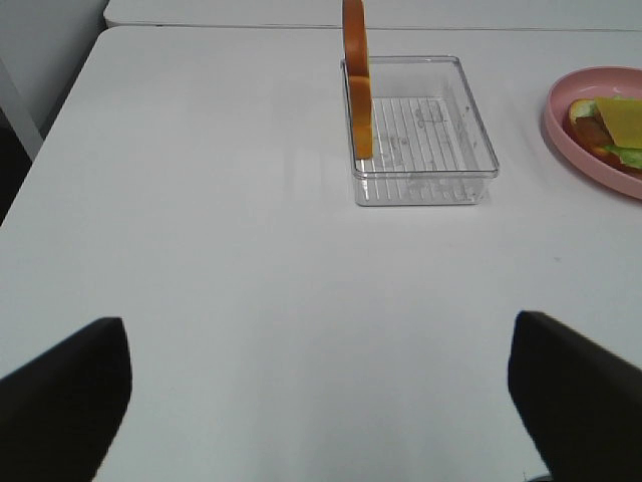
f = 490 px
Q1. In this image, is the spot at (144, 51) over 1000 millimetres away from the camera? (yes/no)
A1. no

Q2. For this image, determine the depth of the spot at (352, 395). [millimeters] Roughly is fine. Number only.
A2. 358

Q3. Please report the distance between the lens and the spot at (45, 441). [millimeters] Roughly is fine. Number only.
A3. 86

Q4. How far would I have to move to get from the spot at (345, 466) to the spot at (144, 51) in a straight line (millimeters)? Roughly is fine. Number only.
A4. 557

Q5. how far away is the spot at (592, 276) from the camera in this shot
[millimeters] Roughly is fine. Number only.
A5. 428

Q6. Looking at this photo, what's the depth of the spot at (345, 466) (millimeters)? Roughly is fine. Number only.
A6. 326

